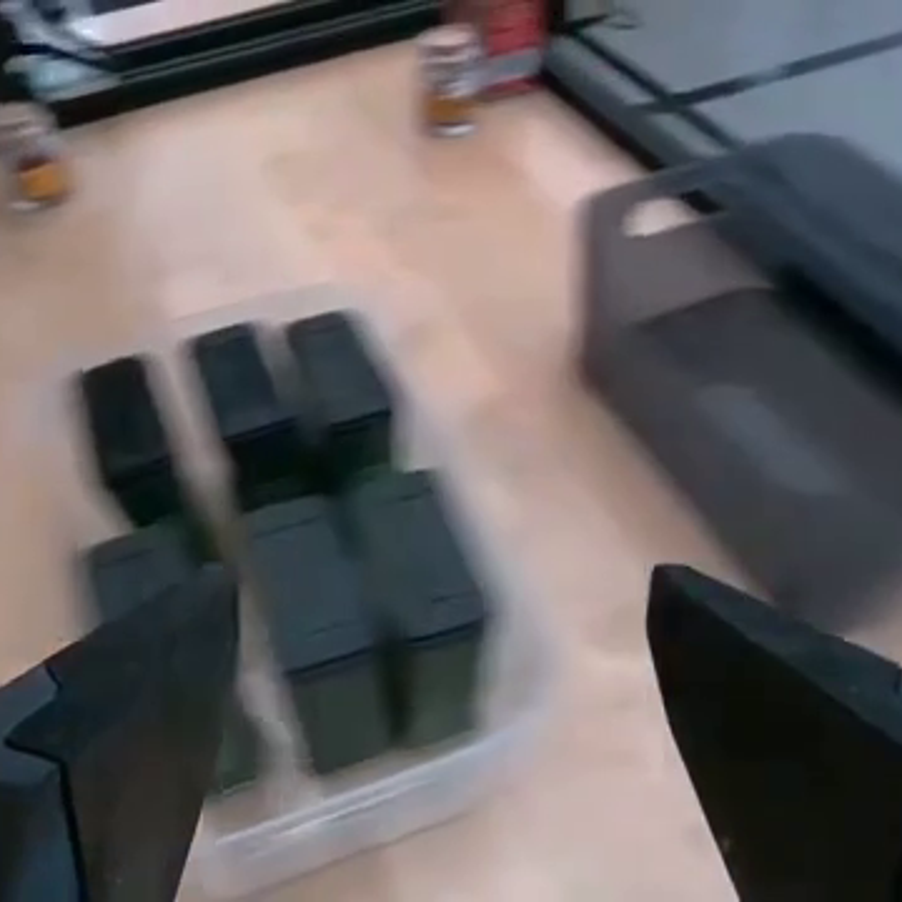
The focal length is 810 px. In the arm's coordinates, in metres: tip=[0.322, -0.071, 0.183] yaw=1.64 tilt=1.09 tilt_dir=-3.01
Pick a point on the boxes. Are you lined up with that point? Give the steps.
Boxes: pixel (276, 542)
Going straight down, the gripper lands: below the picture
Error right in the picture ≈ -0.050 m
Error up in the picture ≈ 0.081 m
Picture right, in the arm's axes = (cos(yaw), sin(yaw)) = (cos(1.64), sin(1.64)) = (-0.069, 0.998)
Picture up, in the arm's axes = (-sin(yaw), cos(yaw)) = (-0.998, -0.069)
Move = error right × picture right + error up × picture up = -0.050 × (-0.069, 0.998) + 0.081 × (-0.998, -0.069) = (-0.077, -0.055) m
Goal = tip + move = (0.322, -0.071) + (-0.077, -0.055) = (0.245, -0.126) m
Distance to move = √((-0.077)² + (-0.055)²) = 0.095 m
Lined up (within 0.02 m)? 0.095 ≥ 0.02, so no
